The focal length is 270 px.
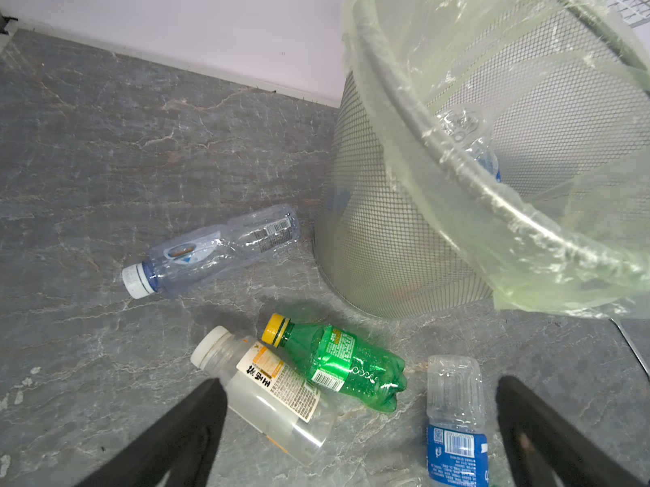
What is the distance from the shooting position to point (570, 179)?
0.244 metres

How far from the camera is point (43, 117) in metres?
0.385

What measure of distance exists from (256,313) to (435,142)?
0.292 m

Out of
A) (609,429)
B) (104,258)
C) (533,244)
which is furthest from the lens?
(609,429)

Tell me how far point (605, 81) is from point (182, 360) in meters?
0.480

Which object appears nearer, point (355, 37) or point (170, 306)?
point (355, 37)

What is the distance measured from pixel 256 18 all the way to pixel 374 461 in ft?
1.896

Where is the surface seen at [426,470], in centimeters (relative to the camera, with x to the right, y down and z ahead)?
(12.1, 25.0, 31.5)

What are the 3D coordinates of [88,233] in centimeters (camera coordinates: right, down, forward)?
(-26.5, -1.1, 34.4)

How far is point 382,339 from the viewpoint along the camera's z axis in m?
0.362

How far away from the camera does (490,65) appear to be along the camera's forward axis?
0.262m

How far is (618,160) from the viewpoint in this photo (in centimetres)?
20.7

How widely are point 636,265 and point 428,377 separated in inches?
11.07

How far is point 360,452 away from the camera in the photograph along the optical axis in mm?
310

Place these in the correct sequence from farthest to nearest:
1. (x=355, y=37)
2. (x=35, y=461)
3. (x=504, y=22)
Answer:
(x=35, y=461)
(x=504, y=22)
(x=355, y=37)

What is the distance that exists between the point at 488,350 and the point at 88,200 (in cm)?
55.7

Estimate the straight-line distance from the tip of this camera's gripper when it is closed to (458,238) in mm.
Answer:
89

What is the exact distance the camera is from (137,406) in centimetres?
29.4

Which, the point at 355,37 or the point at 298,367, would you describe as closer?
the point at 355,37

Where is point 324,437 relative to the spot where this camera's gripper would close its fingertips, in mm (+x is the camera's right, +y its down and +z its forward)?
(-9, 120, 166)

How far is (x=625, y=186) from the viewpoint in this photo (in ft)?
0.644

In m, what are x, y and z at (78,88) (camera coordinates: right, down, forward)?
(-0.329, -0.196, 0.409)

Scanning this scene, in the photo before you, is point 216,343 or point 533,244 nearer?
point 533,244

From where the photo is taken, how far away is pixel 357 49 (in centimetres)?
12.9

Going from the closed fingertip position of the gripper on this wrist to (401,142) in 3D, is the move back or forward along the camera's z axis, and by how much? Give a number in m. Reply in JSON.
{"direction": "forward", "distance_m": 0.032}

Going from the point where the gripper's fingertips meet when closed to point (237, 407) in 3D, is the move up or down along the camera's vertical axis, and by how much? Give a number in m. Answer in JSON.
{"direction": "down", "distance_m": 0.092}

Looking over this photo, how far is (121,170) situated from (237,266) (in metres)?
0.199
